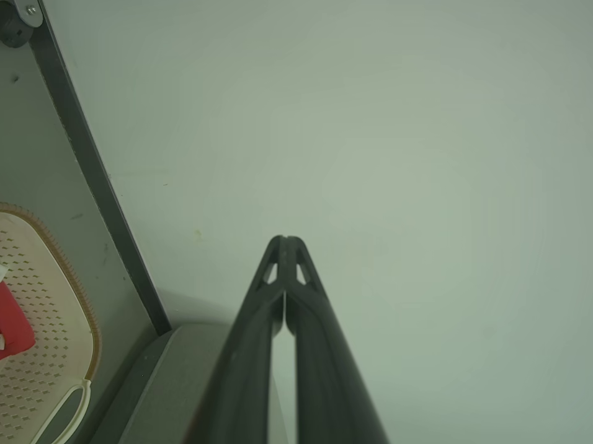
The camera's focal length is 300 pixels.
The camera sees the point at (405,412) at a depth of 94.7 cm.
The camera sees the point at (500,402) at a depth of 89.3 cm.
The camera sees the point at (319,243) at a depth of 66.5 cm.
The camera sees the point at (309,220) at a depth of 64.0 cm.
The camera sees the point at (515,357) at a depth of 79.2 cm.
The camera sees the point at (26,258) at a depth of 37.6 cm.
